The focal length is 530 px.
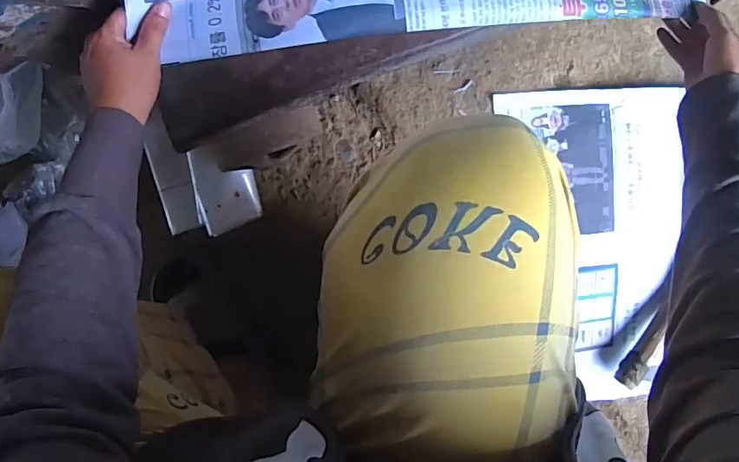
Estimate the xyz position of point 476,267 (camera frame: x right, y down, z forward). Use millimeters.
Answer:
(49, 17, 238)

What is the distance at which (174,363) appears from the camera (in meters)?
0.499

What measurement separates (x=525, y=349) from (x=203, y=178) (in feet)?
1.611

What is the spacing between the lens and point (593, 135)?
2.108 ft

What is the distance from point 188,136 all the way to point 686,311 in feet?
1.443

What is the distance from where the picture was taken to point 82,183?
327 mm

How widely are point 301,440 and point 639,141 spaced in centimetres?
57.1

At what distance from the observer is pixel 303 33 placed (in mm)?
413

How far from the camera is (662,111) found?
2.058 feet

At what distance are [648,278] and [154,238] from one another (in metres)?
0.682

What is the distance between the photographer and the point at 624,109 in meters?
0.631

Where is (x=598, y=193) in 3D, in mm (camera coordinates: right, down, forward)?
(305, -49, 659)

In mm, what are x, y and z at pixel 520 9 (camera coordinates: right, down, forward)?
(130, -186, 410)

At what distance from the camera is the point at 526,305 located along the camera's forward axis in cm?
24.6

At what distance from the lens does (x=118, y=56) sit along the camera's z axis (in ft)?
1.207

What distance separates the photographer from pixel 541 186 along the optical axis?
242 millimetres

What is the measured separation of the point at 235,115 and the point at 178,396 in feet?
0.818
